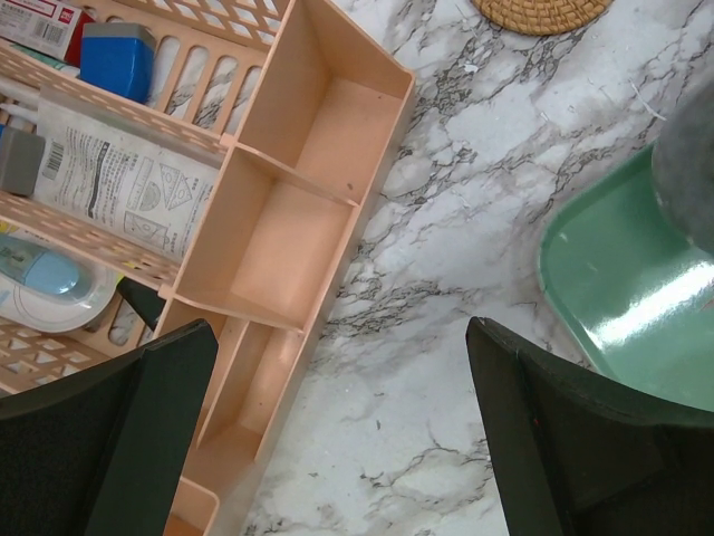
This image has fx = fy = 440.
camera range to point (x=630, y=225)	10.5 inches.
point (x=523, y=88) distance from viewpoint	11.1 inches.
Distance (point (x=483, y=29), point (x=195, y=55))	7.9 inches.
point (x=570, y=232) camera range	10.7 inches.
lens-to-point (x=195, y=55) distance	12.2 inches.
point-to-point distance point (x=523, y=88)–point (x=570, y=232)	3.9 inches.
